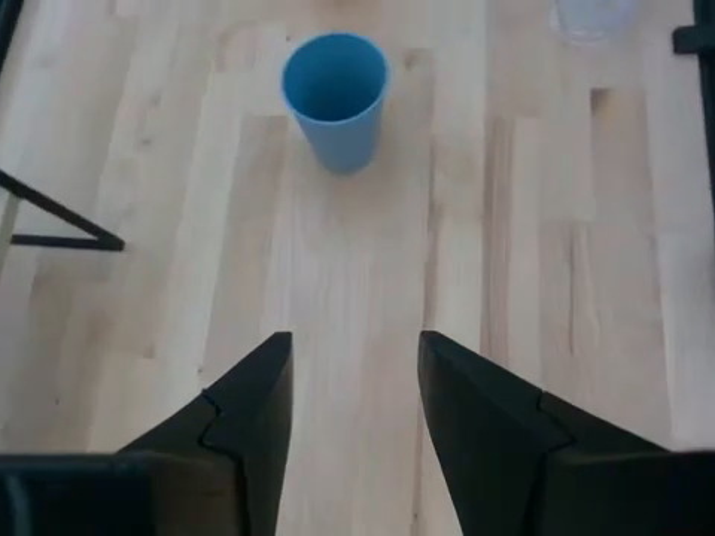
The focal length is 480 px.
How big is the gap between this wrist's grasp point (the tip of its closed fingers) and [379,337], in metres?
0.306

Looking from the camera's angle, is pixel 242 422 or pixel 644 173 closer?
pixel 242 422

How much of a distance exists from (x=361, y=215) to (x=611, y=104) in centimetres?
25.1

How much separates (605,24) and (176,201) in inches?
17.75

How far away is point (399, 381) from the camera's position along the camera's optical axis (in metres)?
0.402

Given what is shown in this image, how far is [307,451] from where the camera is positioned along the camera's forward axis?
0.389 meters

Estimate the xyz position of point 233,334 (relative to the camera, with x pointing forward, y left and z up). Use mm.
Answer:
(419, 111, -59)

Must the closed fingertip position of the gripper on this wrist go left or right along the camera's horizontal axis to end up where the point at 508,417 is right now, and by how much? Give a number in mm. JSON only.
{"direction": "right", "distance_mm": 21}

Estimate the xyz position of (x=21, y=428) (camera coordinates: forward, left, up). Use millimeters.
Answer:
(403, 302, -144)

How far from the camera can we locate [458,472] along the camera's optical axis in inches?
3.38

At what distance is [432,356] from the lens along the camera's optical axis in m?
0.096

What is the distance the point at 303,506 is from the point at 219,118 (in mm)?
372

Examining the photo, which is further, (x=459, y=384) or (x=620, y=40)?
(x=620, y=40)

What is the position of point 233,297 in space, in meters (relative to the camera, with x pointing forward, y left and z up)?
(0.429, 0.113, -0.026)

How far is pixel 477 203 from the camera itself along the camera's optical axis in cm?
44.3

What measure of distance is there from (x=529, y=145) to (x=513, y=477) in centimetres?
43.5

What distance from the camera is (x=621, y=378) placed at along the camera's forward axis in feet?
1.299

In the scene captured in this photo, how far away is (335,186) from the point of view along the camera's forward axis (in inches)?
17.91

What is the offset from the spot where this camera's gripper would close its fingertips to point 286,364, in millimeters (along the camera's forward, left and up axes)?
(-22, 13, 2)

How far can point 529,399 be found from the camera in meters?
0.074

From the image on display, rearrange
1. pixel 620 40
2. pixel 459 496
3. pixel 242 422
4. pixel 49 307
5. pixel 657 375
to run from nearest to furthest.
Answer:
1. pixel 242 422
2. pixel 459 496
3. pixel 657 375
4. pixel 49 307
5. pixel 620 40

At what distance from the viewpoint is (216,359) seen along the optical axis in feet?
1.358

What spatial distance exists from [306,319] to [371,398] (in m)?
0.087

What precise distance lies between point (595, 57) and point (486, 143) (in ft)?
0.451

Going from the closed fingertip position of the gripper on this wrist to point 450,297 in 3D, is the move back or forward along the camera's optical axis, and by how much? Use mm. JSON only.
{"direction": "forward", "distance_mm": 311}

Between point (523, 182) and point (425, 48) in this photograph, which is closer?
point (523, 182)

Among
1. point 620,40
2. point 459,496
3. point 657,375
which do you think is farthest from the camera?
point 620,40
